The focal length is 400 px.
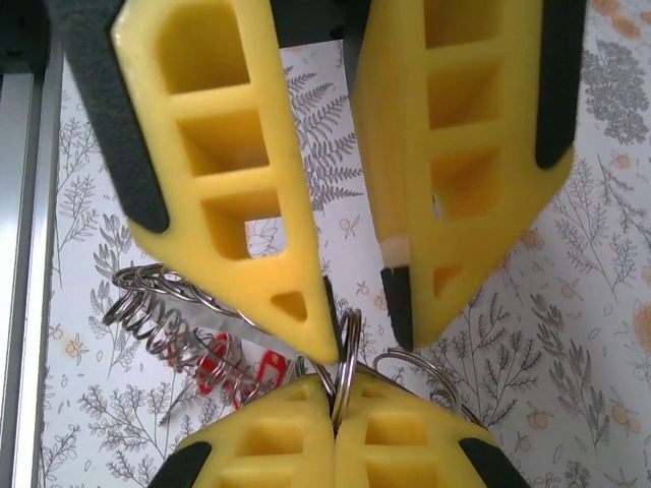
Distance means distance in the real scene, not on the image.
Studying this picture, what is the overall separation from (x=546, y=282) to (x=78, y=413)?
0.33 meters

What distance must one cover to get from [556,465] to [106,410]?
0.943 feet

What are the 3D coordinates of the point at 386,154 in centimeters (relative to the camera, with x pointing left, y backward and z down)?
(-1.0, -6.7, -1.5)

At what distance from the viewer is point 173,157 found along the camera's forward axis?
53mm

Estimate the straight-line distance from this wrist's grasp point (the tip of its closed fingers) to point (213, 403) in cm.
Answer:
18.0

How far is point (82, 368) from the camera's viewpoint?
244 mm

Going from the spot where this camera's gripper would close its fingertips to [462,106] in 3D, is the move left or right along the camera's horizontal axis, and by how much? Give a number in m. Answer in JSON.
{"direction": "right", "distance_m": 0.020}

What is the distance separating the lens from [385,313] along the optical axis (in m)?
0.28

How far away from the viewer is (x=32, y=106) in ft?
1.01

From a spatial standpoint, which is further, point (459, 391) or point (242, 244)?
point (459, 391)

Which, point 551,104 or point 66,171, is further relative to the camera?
point 66,171

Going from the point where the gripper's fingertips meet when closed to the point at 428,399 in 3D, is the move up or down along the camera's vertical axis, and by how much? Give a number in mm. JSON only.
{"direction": "down", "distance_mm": 67}

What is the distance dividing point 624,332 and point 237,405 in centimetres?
28.6

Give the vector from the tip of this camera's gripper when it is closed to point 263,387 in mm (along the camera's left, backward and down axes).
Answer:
(42, -156, 55)

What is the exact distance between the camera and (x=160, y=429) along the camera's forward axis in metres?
0.24

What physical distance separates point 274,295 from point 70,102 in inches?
13.36

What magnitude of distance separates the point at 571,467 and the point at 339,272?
0.20 meters

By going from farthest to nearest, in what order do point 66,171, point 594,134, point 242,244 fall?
point 594,134 > point 66,171 > point 242,244

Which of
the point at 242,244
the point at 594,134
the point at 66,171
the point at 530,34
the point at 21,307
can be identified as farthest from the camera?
the point at 594,134

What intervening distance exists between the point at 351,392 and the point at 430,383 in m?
0.21

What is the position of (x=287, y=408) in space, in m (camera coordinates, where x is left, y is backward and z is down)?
(0.008, -0.074, 0.031)

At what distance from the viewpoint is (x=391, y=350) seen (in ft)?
0.85

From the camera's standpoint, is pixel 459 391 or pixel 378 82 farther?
pixel 459 391

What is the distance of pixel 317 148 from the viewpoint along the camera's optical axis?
1.056ft

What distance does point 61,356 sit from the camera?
0.24 meters

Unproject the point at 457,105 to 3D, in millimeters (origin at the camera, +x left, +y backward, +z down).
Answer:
(-20, -62, -22)

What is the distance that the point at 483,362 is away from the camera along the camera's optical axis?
275 mm
